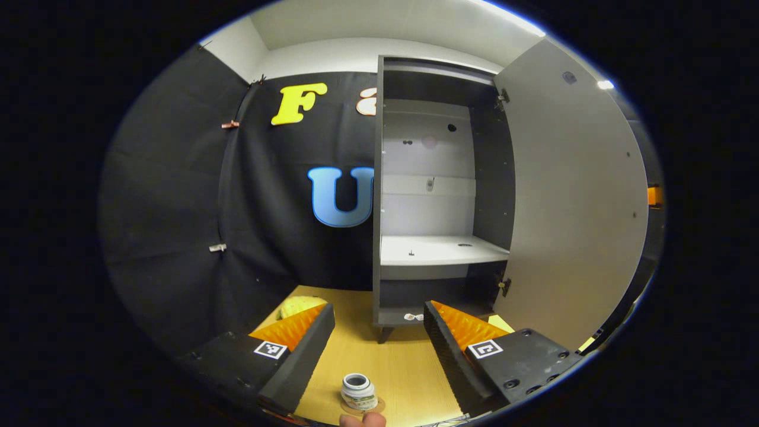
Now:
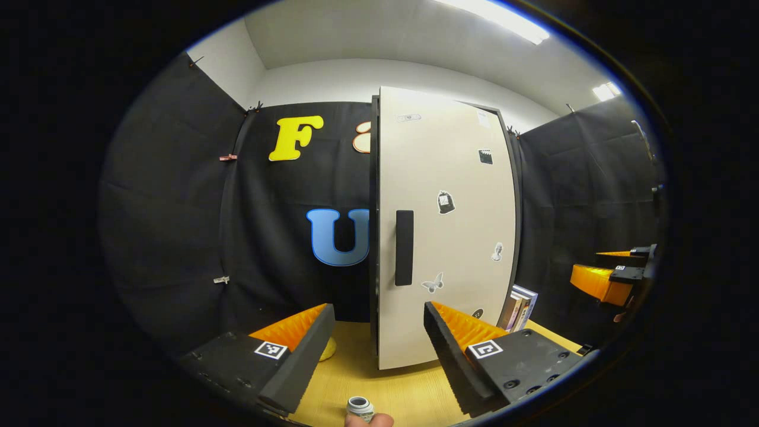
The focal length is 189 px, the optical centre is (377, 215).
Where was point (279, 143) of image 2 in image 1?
[282, 109]
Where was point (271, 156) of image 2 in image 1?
[274, 120]
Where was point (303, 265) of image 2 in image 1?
[303, 228]
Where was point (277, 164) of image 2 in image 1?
[279, 127]
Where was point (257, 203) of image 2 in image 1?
[257, 166]
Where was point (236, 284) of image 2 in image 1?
[233, 253]
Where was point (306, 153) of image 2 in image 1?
[309, 116]
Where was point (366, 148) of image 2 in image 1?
[370, 111]
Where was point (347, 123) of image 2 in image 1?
[351, 89]
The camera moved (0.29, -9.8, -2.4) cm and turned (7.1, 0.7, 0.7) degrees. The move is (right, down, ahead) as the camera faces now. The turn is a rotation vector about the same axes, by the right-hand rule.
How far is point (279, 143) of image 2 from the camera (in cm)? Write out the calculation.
In image 1: (282, 109)
Lens distortion: too large to triangulate
Depth ≈ 85.2 cm
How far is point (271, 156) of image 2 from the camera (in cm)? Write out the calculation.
In image 1: (274, 120)
Lens distortion: too large to triangulate
Depth ≈ 84.3 cm
